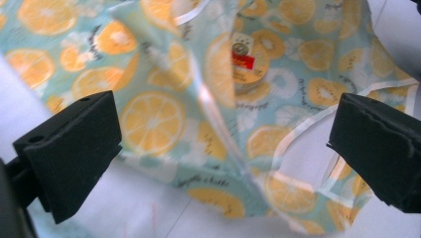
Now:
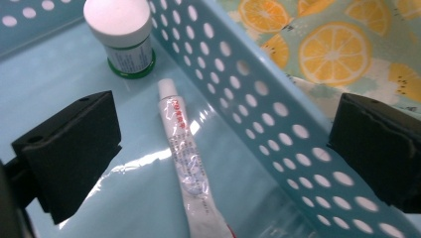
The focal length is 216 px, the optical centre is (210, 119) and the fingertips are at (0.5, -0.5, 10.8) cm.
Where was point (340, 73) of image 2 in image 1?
[161, 140]
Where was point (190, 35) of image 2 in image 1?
out of view
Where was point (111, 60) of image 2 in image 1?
out of view
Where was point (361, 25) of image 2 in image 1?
[168, 89]
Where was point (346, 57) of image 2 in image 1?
[164, 121]
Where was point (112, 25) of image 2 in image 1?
out of view
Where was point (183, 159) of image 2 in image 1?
out of view
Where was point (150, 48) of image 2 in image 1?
out of view
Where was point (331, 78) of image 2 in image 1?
[154, 147]
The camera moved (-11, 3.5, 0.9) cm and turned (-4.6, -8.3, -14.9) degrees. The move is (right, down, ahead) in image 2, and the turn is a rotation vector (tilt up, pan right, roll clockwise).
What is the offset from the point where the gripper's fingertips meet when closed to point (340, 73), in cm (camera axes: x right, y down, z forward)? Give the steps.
In image 1: (161, 140)
Lens distortion: small
Without the rotation = (161, 140) rotated by (4.6, 8.3, 14.9) degrees = (191, 114)
Disparity in x = 191 - 340 = -149 px
Pixels from centre = 191 - 210 = -19 px
Depth = (focal length × move right - pixels from centre × move ahead) / disparity = (216 × (-11) - (-19) × 0.9) / (-149) = (-2376 - (-17.1)) / (-149) = -2358.9 / (-149) = 15.8 cm
Right of the camera = (x - centre x) × depth / focal length = (340 - 210) × 15.8 / 216 = 9.5 cm
Down from the camera = (y - centre y) × depth / focal length = (73 - 119) × 15.8 / 216 = -3.4 cm
Offset = (right, down, depth) - fingertips = (9.5, -3.4, 15.8) - (0.5, -0.5, 10.8) = (9.0, -2.9, 5.0) cm
Between the fingers? no
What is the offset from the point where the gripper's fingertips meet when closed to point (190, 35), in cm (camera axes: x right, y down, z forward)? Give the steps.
In image 1: out of view, so can't triangulate
Depth ≈ 14.3 cm
Right of the camera = (x - centre x) × depth / focal length = (190 - 210) × 14.3 / 216 = -1.3 cm
Down from the camera = (y - centre y) × depth / focal length = (35 - 119) × 14.3 / 216 = -5.6 cm
Offset = (right, down, depth) - fingertips = (-1.3, -5.6, 14.3) - (0.5, -0.5, 10.8) = (-1.8, -5.1, 3.5) cm
Between the fingers? no
